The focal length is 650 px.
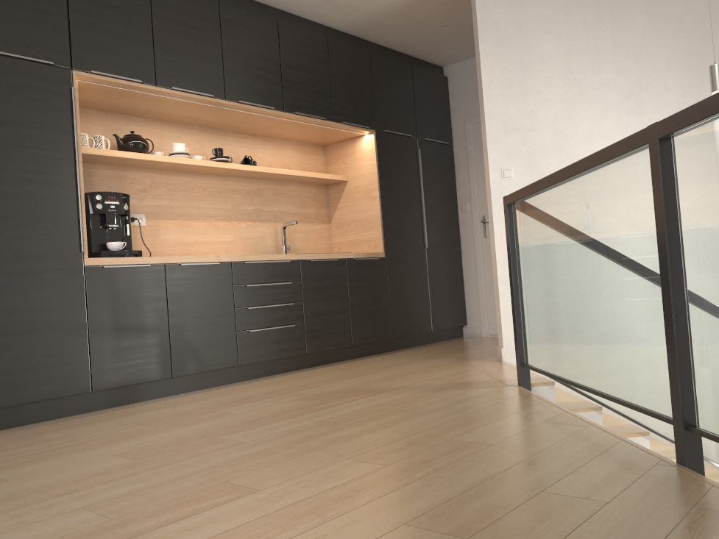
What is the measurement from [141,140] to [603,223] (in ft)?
10.2

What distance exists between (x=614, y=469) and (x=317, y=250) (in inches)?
161

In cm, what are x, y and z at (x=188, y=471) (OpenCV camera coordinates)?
(-58, 69, 223)

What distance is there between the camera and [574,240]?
2.62 metres

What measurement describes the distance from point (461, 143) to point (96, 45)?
3.68 m

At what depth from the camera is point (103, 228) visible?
3.83m

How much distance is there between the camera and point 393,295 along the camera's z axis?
5.59 m

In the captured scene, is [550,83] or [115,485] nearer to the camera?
[115,485]

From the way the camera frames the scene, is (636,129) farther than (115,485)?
Yes

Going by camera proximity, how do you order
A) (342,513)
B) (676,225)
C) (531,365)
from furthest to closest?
1. (531,365)
2. (676,225)
3. (342,513)

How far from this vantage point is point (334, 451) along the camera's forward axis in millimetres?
2358

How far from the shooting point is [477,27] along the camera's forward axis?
14.6 feet

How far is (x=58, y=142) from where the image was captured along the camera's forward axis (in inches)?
139

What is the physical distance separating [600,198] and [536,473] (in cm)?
102

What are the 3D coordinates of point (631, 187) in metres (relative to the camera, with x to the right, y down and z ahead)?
(0.88, -0.27, 2.12)

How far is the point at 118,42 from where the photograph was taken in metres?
3.83

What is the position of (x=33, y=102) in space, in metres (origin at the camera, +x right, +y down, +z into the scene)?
(-1.72, -0.88, 3.43)

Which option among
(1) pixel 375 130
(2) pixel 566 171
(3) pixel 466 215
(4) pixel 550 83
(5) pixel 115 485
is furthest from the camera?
(3) pixel 466 215

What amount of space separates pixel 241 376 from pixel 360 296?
129 cm

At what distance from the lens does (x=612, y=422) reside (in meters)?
3.77

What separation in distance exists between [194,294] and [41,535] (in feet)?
8.06

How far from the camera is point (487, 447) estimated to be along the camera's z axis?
226 cm

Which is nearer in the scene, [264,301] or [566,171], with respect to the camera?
[566,171]
